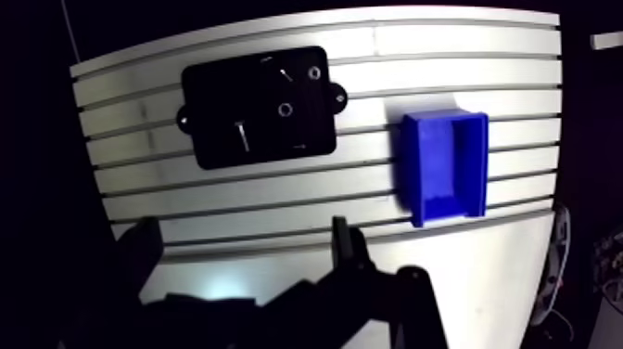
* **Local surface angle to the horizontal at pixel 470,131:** 84°
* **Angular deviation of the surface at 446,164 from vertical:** 89°
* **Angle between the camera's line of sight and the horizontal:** 72°
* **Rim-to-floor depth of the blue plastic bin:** 0.070 meters
